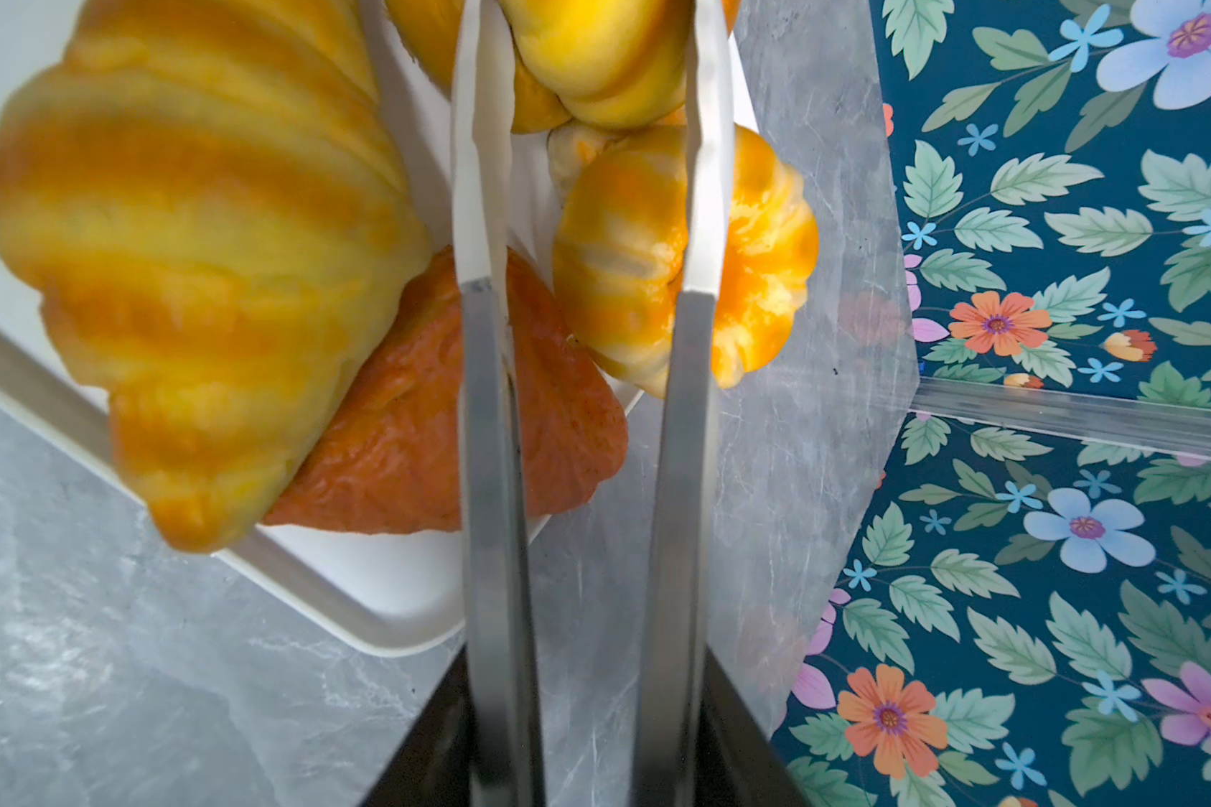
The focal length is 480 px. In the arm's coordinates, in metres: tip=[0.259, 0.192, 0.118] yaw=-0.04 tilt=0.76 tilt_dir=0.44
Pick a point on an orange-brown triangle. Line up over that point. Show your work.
Orange-brown triangle: at (413, 453)
Going straight down, the gripper lands at: (427, 536)
Gap right in the picture ≈ -0.006 m
Gap up in the picture ≈ 0.027 m
Picture right, in the arm's axes = (cos(yaw), sin(yaw)) = (cos(-0.04), sin(-0.04)) = (0.999, -0.040)
Picture up, in the arm's axes = (-sin(yaw), cos(yaw)) = (0.040, 0.999)
Move = gap right × picture right + gap up × picture up = -0.006 × (0.999, -0.040) + 0.027 × (0.040, 0.999) = (-0.005, 0.027) m
Target = tip + move = (0.259, 0.192) + (-0.005, 0.027) = (0.254, 0.219) m
Distance to move = √((-0.005)² + 0.027²) = 0.027 m
Lined up before the move (within 0.02 m)? 0.027 ≥ 0.02, so no
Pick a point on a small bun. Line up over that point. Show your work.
Small bun: at (621, 266)
Going straight down, the gripper lands at: (427, 536)
Gap right in the picture ≈ 0.048 m
Gap up in the picture ≈ 0.075 m
Picture right, in the arm's axes = (cos(yaw), sin(yaw)) = (cos(-0.04), sin(-0.04)) = (0.999, -0.040)
Picture up, in the arm's axes = (-sin(yaw), cos(yaw)) = (0.040, 0.999)
Move = gap right × picture right + gap up × picture up = 0.048 × (0.999, -0.040) + 0.075 × (0.040, 0.999) = (0.051, 0.073) m
Target = tip + move = (0.259, 0.192) + (0.051, 0.073) = (0.310, 0.265) m
Distance to move = √(0.051² + 0.073²) = 0.089 m
Lined up before the move (within 0.02 m)? 0.089 ≥ 0.02, so no
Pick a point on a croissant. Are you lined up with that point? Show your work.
Croissant: at (197, 266)
Going straight down, the gripper lands at: (427, 536)
Gap right in the picture ≈ -0.051 m
Gap up in the picture ≈ 0.070 m
Picture right, in the arm's axes = (cos(yaw), sin(yaw)) = (cos(-0.04), sin(-0.04)) = (0.999, -0.040)
Picture up, in the arm's axes = (-sin(yaw), cos(yaw)) = (0.040, 0.999)
Move = gap right × picture right + gap up × picture up = -0.051 × (0.999, -0.040) + 0.070 × (0.040, 0.999) = (-0.048, 0.072) m
Target = tip + move = (0.259, 0.192) + (-0.048, 0.072) = (0.211, 0.264) m
Distance to move = √((-0.048)² + 0.072²) = 0.087 m
Lined up (within 0.02 m)? 0.087 ≥ 0.02, so no
